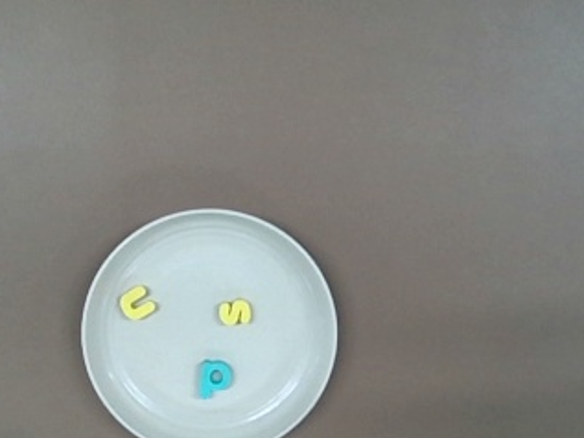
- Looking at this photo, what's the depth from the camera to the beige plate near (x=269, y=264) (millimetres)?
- 558 millimetres
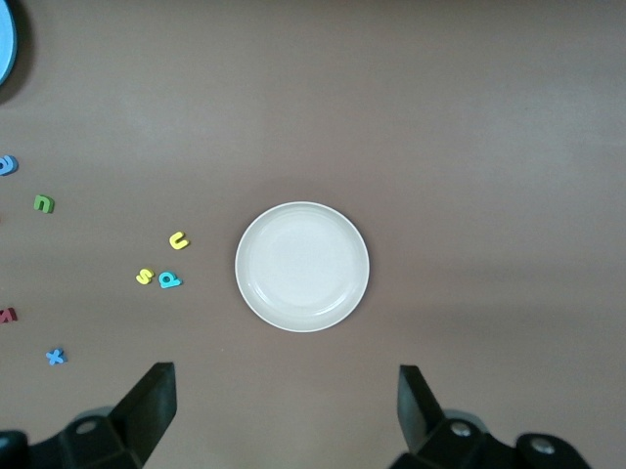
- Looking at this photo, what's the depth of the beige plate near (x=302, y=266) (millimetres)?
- 576 millimetres
